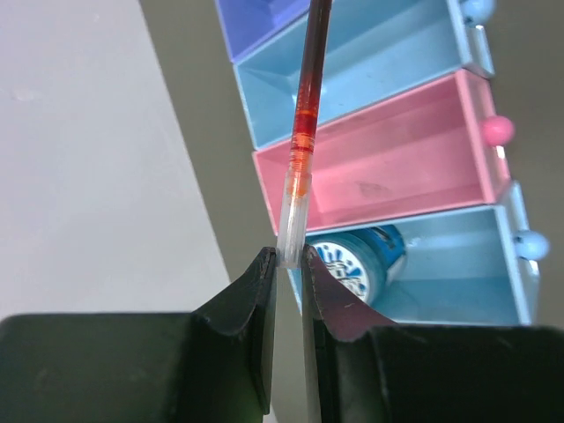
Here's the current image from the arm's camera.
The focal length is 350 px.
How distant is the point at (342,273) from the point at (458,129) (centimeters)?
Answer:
That's roughly 13.6 centimeters.
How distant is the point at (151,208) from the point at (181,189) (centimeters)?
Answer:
That's roughly 5.0 centimeters.
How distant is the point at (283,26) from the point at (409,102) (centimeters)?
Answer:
That's roughly 10.3 centimeters.
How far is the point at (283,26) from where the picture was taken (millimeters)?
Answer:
The depth is 242 millimeters.
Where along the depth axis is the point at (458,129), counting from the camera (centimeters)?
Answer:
About 25.1 centimeters from the camera.
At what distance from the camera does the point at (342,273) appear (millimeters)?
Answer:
I'd estimate 255 millimeters.
